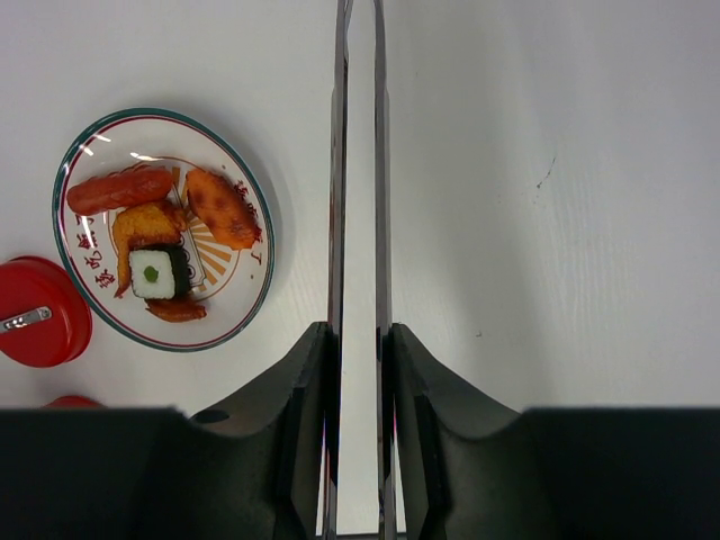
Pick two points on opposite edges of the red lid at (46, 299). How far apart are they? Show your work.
Actual size ≈ 10.2 cm
Edge pixels: (46, 260), (46, 366)
Size in the image = 366 − 260 = 106 px
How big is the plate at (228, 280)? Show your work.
Actual size ≈ 19.9 cm
Edge pixels: (98, 120), (229, 338)
Size in the image = √((229 − 98)² + (338 − 120)²) = 254 px
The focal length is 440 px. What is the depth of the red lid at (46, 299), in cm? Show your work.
Depth = focal length × actual size / size in the image = 440 × 10.2 / 106 = 42.3 cm
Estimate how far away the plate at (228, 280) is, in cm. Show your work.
Depth = focal length × actual size / size in the image = 440 × 19.9 / 254 = 34.5 cm
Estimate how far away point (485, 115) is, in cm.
30.5
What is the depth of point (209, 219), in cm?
34.0
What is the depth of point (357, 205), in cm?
33.9
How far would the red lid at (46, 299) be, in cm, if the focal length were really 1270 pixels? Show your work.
Depth = focal length × actual size / size in the image = 1270 × 10.2 / 106 = 122.2 cm
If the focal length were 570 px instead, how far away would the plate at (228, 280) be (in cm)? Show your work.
Depth = focal length × actual size / size in the image = 570 × 19.9 / 254 = 44.7 cm
